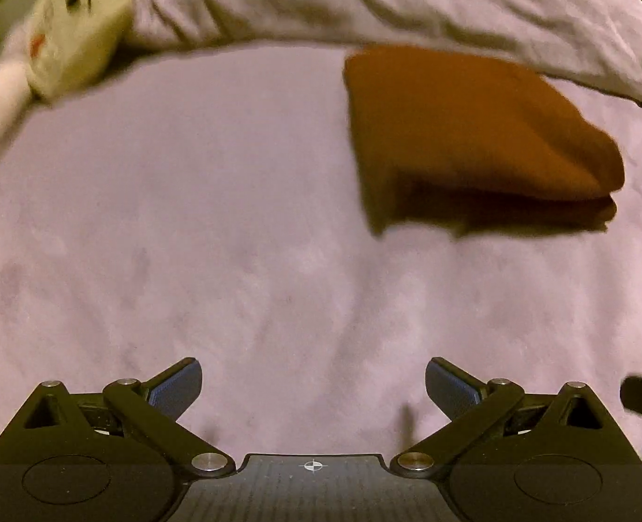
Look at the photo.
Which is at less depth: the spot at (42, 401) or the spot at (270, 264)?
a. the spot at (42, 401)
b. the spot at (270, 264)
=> a. the spot at (42, 401)
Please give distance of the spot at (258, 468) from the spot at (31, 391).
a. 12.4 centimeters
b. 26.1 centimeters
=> b. 26.1 centimeters
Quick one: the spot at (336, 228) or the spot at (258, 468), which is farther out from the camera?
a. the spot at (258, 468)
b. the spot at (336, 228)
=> b. the spot at (336, 228)
